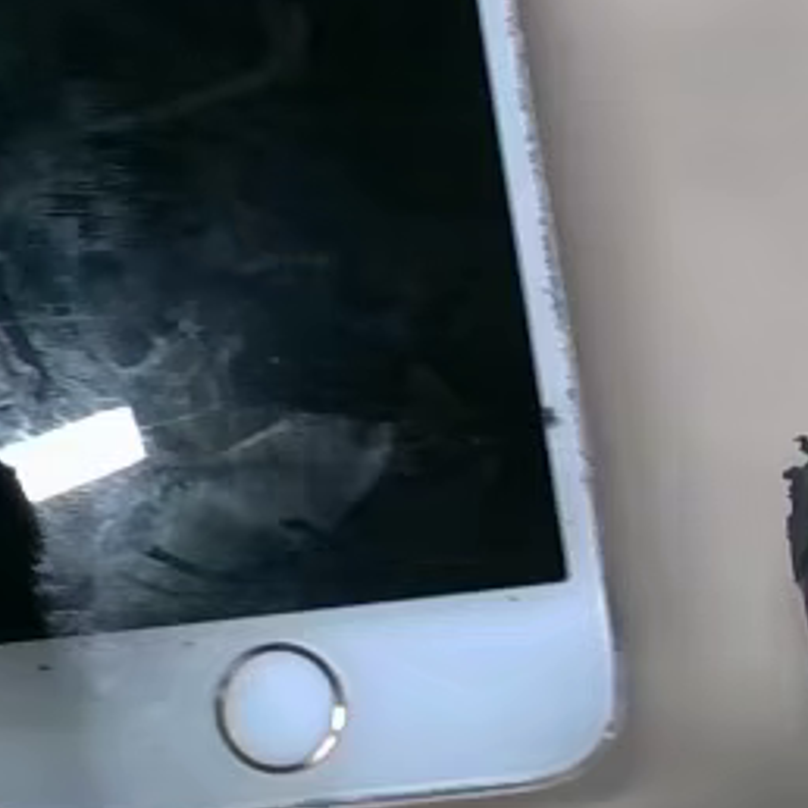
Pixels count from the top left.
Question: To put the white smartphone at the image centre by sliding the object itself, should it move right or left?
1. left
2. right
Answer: 2

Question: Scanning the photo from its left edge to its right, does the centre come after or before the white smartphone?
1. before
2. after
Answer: 2

